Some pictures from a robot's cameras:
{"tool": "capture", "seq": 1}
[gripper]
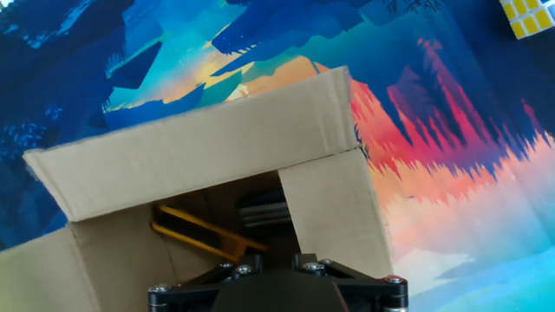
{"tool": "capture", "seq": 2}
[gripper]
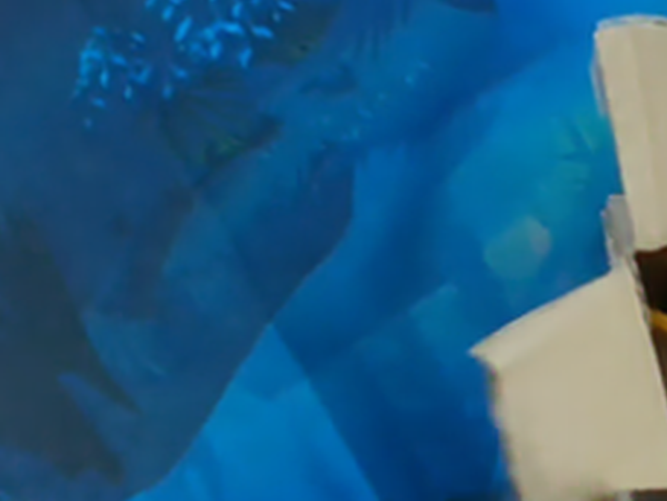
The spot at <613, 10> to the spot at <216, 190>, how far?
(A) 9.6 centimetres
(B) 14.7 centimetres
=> B
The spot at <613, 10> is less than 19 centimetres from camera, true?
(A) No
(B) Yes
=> A
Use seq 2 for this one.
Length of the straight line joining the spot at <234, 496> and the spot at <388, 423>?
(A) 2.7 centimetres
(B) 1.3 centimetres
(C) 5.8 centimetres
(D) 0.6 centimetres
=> C
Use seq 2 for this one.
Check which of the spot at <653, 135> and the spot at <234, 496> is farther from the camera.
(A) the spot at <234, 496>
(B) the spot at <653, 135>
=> A
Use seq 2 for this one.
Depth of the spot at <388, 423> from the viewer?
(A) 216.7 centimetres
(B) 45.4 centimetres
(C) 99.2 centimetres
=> B
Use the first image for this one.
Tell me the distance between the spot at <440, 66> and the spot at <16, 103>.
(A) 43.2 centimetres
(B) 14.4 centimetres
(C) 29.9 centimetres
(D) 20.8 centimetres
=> A
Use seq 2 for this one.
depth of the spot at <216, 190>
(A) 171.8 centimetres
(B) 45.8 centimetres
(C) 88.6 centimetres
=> B
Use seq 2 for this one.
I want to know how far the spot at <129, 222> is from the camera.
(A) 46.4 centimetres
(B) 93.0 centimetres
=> A
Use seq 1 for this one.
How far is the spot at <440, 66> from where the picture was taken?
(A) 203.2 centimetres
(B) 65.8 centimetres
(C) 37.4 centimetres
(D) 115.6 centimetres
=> C
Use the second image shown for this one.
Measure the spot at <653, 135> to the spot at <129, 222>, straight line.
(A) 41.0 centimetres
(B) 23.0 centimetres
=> B
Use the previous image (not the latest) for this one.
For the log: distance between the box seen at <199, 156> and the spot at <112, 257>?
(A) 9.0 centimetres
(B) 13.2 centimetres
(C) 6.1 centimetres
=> B
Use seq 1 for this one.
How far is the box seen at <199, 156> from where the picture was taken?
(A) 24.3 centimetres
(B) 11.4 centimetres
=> A
